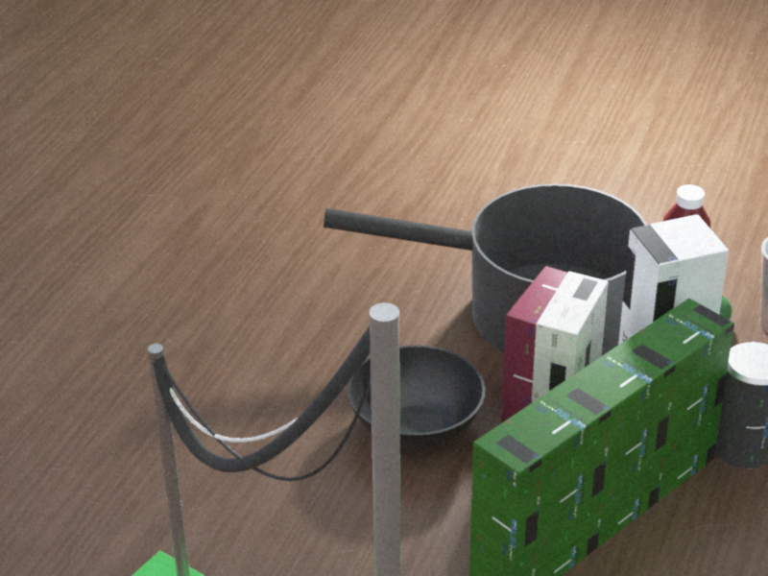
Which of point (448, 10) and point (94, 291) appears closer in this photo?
point (94, 291)

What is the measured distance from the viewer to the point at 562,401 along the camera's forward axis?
58.07 inches

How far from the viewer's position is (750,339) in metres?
1.834

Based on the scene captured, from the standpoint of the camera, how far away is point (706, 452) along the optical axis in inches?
65.14

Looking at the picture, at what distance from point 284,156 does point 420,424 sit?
568 millimetres

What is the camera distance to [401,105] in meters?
2.259

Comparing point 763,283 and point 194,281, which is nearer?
point 763,283

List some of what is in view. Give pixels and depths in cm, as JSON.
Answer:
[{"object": "pot", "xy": [526, 247], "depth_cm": 192.9}, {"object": "can", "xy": [745, 409], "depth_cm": 161.2}]

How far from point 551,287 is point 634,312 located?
8.8 centimetres

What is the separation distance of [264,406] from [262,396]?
0.016m

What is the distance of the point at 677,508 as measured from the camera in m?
1.619

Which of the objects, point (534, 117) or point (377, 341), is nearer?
point (377, 341)

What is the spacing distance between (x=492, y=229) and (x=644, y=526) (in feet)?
1.427

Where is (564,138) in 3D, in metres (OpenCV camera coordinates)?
(0.246, -0.203, 2.183)

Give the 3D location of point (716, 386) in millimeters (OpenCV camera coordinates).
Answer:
(331, 98, 1602)

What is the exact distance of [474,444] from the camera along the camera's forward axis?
4.703ft

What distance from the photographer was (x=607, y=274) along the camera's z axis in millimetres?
1922

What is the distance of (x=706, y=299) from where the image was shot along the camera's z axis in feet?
5.291
